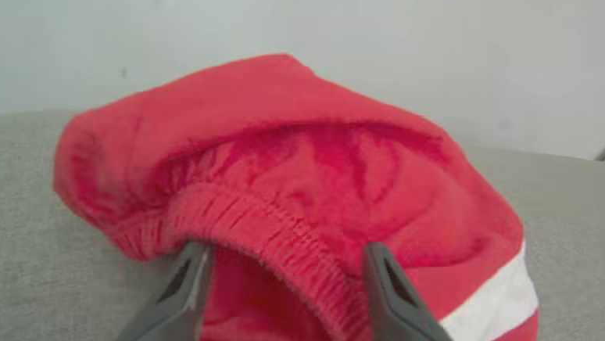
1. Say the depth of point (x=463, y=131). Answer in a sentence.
The camera is 75 centimetres from point (x=463, y=131).
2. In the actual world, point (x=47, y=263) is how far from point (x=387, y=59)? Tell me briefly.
Around 54 centimetres.
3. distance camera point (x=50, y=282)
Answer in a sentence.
The camera is 14 centimetres from point (x=50, y=282).
